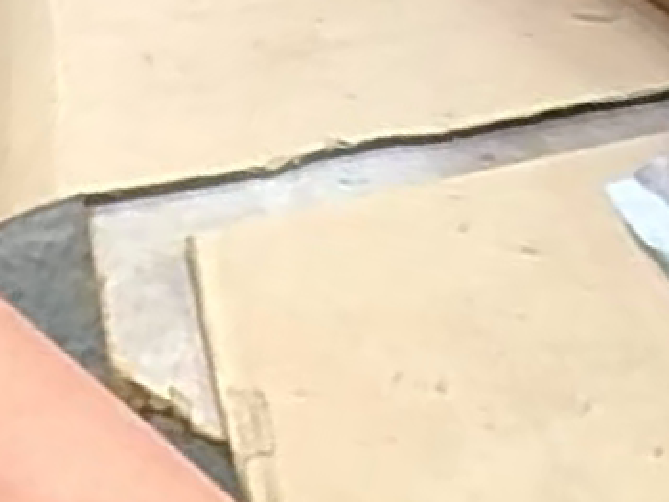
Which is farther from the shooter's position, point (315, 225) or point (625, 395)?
point (315, 225)

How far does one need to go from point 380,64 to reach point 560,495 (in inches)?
14.93

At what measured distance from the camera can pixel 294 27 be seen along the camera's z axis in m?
1.004

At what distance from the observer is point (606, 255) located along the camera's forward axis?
79.3cm

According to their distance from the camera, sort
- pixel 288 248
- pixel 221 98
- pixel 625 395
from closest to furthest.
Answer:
pixel 625 395 < pixel 288 248 < pixel 221 98

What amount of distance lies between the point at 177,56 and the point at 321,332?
31.1cm

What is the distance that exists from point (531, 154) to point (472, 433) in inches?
8.95

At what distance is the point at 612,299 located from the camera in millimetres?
766

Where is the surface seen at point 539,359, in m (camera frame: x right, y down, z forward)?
(0.104, 0.055, 0.738)

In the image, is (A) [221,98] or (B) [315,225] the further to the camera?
(A) [221,98]

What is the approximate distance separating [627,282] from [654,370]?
6.8 centimetres

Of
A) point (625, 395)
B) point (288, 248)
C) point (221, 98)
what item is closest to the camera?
point (625, 395)

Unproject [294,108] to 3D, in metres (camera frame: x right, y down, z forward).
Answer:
(-0.025, -0.089, 0.928)

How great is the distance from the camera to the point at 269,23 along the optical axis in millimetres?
1016

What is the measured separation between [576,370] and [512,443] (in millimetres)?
59

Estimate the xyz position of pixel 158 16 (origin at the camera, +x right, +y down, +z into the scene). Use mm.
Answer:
(-124, -166, 1064)

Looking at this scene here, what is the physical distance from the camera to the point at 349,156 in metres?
0.890

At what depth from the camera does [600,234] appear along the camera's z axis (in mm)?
804

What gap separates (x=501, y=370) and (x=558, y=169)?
16.7 cm

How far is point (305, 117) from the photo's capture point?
919 mm

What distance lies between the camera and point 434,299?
77.6 cm

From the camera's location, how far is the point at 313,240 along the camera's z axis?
0.837 metres
